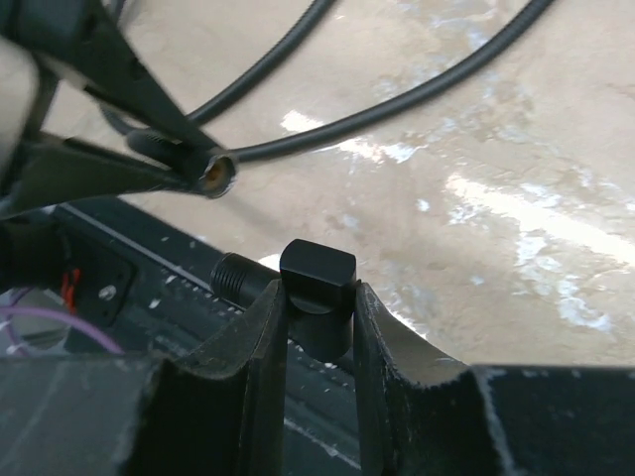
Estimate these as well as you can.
> Need the farther of the surface at (419, 108) and the surface at (55, 240) from the camera.
The surface at (55, 240).
> is the surface at (400, 91) further away than 60cm from cam
No.
> distance from camera to the surface at (600, 190)?
27.2cm.
> i need the depth for the surface at (185, 301)
36.5cm.
> Which is at a greater distance from the camera, the surface at (614, 60) or the surface at (217, 213)?
The surface at (217, 213).
